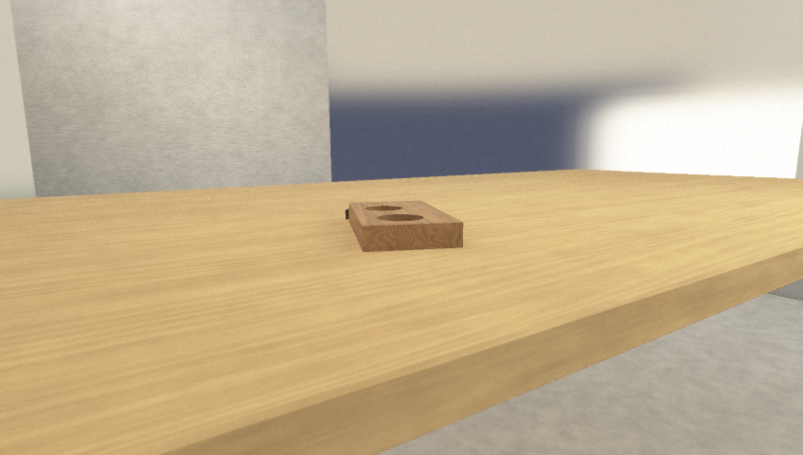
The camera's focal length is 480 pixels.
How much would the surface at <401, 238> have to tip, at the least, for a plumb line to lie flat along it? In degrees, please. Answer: 0°
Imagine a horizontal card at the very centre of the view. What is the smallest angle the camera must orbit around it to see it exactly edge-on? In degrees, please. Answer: 10°
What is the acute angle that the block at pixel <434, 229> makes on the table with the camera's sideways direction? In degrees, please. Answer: 80°
